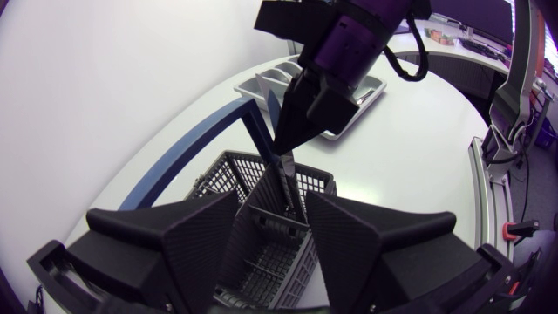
Q: I want to know how far the spot at 364,191 is from the camera. Give it in mm. Answer in a sentence.
A: It's 293 mm away.
Q: quick q: the spot at 243,94 farther from cam than the spot at 431,197? Reply YES or NO.
A: YES
Q: How far is it from the spot at 239,275 over to the spot at 333,12? Give it in mm. Tell me briefly.
A: Approximately 285 mm.
